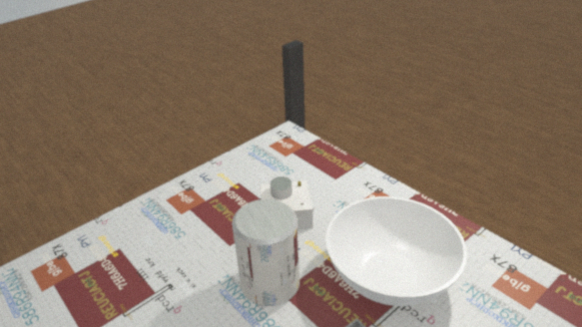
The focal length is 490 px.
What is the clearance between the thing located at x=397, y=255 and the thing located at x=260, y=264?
34 mm.
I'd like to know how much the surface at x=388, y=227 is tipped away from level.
50°.
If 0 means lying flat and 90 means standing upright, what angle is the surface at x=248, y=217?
0°.
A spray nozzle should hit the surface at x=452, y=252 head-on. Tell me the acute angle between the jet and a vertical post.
65°.
